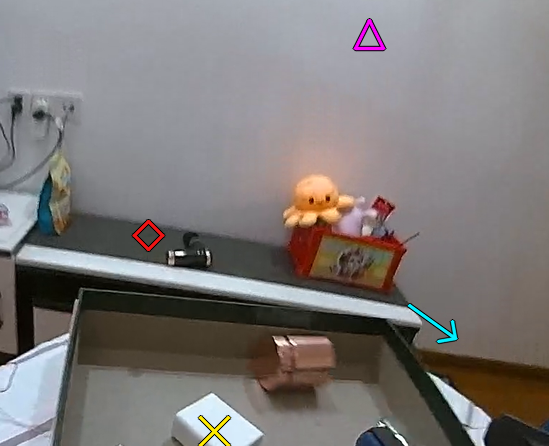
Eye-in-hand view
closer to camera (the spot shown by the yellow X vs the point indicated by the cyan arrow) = spot shown by the yellow X
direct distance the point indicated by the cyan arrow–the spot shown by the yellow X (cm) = 184
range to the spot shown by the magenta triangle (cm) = 134
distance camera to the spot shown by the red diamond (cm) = 133
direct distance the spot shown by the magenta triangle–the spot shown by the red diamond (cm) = 97
